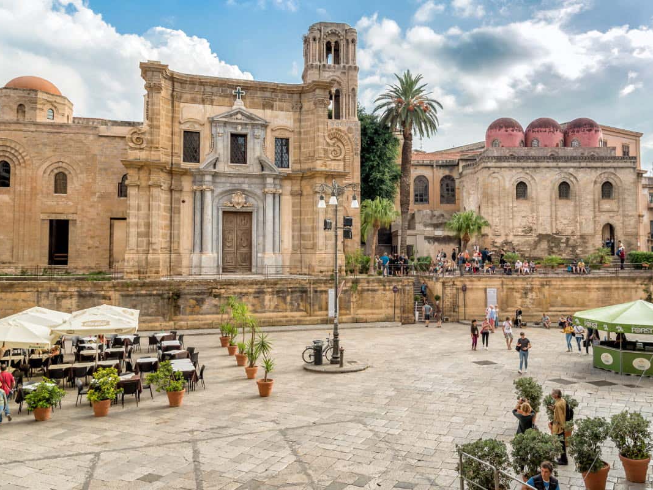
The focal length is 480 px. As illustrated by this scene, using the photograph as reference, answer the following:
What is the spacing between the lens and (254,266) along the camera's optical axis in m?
27.9

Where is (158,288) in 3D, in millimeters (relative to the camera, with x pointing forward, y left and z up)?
(23396, 8189, -2136)

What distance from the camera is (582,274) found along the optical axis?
30.4m

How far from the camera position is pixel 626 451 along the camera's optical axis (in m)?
8.19

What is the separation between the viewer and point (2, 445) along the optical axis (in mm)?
9391

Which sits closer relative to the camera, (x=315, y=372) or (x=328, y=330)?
(x=315, y=372)

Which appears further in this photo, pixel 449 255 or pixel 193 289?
pixel 449 255

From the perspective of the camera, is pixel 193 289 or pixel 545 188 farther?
pixel 545 188

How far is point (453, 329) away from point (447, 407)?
14454 mm

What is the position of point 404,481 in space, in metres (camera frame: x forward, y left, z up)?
(8.15, -1.31, -3.96)

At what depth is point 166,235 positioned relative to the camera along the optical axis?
86.8 ft

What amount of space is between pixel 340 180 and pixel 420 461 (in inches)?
874

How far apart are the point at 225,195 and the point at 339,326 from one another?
9931 millimetres

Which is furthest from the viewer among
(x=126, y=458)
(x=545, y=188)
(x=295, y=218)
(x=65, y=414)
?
(x=545, y=188)

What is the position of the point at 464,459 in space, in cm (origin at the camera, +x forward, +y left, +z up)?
(717, -203, -314)

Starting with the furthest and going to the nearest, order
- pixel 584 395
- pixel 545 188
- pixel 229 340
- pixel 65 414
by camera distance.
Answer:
pixel 545 188
pixel 229 340
pixel 584 395
pixel 65 414

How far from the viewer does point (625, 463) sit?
26.8 feet

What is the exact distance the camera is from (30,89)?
39.3 meters

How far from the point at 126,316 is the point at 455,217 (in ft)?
99.6

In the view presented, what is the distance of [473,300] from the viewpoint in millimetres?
29525

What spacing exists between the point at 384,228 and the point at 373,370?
3091cm

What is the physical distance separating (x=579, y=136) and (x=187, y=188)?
130 ft

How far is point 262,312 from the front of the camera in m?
24.8
